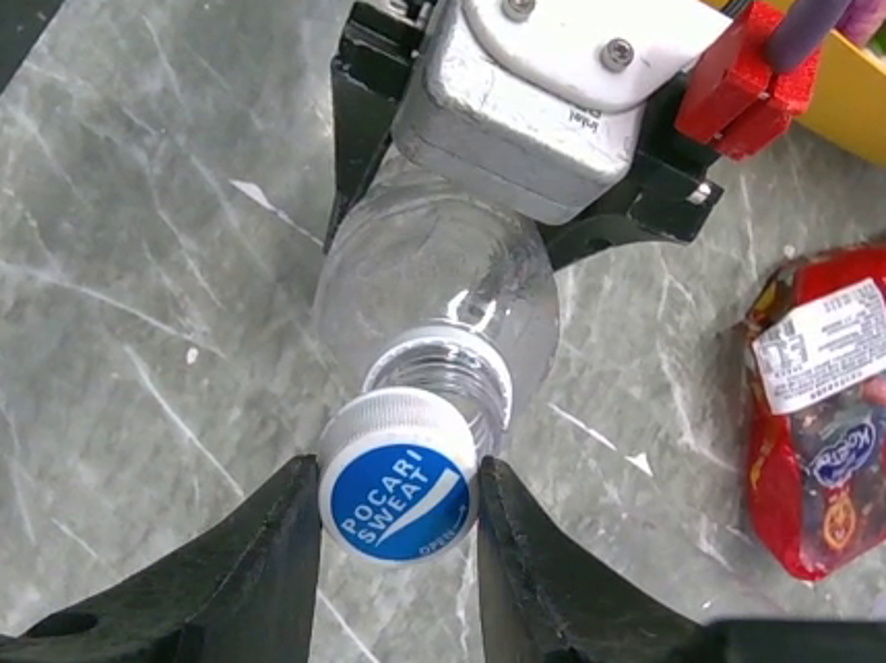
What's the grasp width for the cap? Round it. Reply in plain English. Best guess: 3 centimeters.
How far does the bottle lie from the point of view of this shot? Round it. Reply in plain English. It's 14 centimeters away.
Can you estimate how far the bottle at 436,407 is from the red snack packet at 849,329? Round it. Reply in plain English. Around 45 centimeters.
